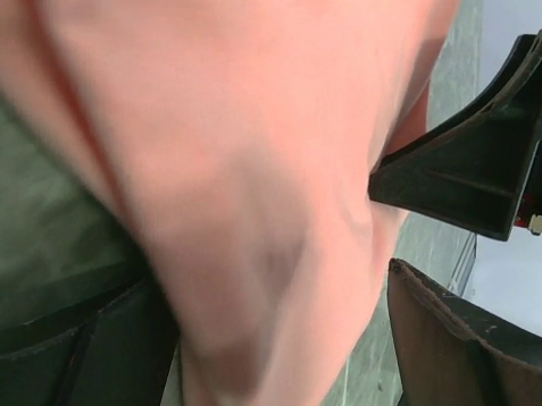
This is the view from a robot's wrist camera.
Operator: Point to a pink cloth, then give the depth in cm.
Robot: (234,143), 13.6cm
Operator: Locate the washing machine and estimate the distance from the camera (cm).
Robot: not in this picture
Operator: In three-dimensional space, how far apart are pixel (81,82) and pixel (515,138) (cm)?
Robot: 19.4
